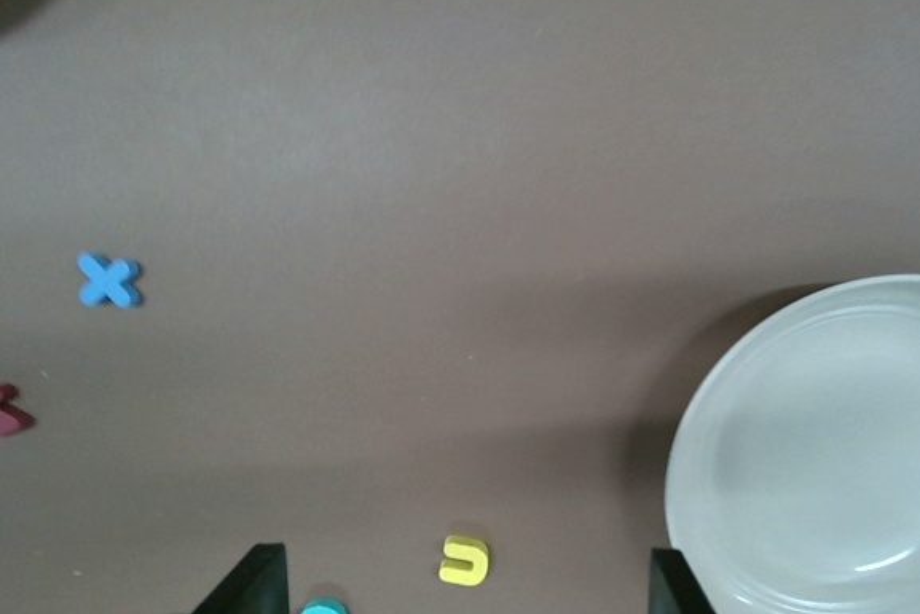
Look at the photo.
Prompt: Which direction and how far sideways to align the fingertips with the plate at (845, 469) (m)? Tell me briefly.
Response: Looks like 0.18 meters right.

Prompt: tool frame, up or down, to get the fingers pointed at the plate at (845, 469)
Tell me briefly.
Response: Move down.

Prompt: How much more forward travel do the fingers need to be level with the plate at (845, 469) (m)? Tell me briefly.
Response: Estimated 0.14 meters.

